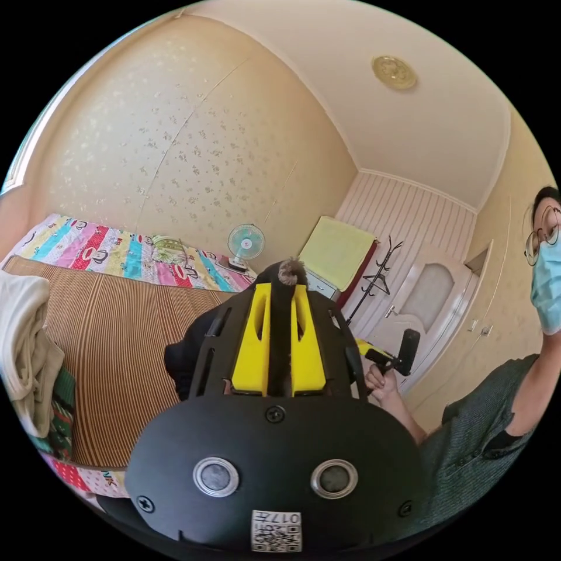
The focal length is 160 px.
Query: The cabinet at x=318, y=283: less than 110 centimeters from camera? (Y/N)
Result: N
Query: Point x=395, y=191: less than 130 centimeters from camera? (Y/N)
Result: N
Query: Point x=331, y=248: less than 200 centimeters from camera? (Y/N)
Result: N
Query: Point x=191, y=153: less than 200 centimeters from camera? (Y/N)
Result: Y
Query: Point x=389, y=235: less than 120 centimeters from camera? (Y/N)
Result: N
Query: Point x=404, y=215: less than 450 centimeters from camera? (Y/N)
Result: Y
